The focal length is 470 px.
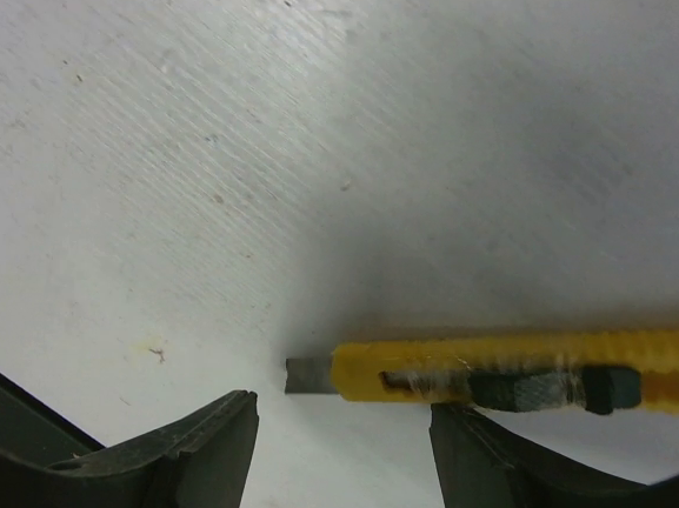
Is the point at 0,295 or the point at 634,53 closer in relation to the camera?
the point at 634,53

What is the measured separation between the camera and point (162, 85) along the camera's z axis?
4.41 inches

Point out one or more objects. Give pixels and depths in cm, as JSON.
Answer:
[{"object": "yellow utility knife", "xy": [520, 375], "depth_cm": 10.5}]

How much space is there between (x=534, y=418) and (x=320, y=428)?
3.04 inches

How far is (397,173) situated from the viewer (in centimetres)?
10.6

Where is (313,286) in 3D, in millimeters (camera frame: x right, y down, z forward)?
(-7, 9, 134)

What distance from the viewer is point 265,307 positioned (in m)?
0.146

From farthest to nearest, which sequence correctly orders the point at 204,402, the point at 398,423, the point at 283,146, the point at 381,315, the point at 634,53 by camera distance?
the point at 204,402 → the point at 398,423 → the point at 381,315 → the point at 283,146 → the point at 634,53

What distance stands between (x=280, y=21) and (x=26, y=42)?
7.2cm

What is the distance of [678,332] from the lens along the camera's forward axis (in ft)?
0.334

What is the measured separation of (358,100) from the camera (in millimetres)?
99

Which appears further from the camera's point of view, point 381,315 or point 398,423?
point 398,423

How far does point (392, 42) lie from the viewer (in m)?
0.091

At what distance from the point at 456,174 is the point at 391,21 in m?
0.034

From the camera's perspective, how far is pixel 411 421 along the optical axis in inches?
6.10

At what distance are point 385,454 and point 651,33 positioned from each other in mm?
150

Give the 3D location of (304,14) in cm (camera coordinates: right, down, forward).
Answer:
(-0.7, -4.8, 9.3)

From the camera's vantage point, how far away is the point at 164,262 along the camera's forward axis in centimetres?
14.9
